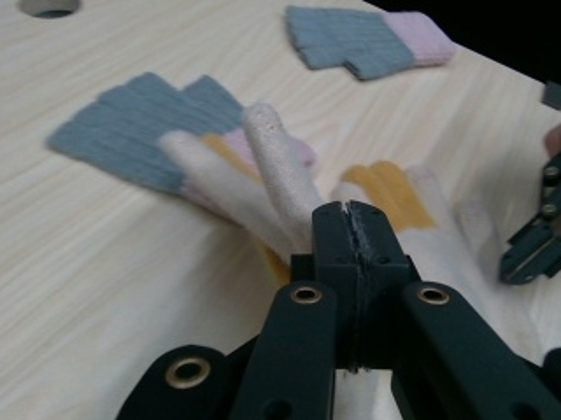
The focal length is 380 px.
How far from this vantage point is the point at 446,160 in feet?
0.969

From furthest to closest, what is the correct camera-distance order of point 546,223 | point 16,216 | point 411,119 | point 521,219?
point 411,119 > point 521,219 > point 16,216 > point 546,223

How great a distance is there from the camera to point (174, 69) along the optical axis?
32.1cm

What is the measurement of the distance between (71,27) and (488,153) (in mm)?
369

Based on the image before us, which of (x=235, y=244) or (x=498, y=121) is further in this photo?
(x=498, y=121)

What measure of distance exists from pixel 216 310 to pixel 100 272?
66mm

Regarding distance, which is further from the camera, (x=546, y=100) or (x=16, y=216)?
(x=546, y=100)

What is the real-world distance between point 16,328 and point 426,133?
302 mm

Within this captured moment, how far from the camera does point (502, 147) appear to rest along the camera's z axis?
31.3 centimetres

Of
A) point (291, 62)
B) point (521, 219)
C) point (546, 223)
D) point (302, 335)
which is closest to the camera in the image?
point (302, 335)

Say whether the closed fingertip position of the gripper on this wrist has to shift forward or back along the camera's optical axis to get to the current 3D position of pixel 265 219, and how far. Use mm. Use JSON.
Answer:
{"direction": "forward", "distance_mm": 69}

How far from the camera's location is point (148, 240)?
22.6 centimetres

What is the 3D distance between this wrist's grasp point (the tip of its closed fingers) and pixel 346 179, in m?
0.156

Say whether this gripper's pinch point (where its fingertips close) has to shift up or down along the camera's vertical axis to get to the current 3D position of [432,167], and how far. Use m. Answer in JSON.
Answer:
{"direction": "up", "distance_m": 0.041}

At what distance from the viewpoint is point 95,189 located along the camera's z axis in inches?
9.55

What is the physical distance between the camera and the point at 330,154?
284 millimetres

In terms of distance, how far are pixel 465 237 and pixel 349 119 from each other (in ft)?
0.428

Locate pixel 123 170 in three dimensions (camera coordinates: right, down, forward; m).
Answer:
(-0.097, -0.025, 0.246)

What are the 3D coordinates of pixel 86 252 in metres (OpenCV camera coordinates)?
(-0.106, 0.024, 0.217)

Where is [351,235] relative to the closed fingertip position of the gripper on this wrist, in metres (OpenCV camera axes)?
(-0.001, -0.001, -0.015)

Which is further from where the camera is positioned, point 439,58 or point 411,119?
point 439,58

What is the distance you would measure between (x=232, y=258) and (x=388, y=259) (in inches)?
5.98

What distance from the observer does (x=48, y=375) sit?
0.181 m

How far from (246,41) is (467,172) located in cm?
23.1

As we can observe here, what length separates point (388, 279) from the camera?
0.266 feet

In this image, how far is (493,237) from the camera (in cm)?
25.3

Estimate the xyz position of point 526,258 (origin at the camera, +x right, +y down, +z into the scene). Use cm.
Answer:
(14.4, 2.8, 20.9)
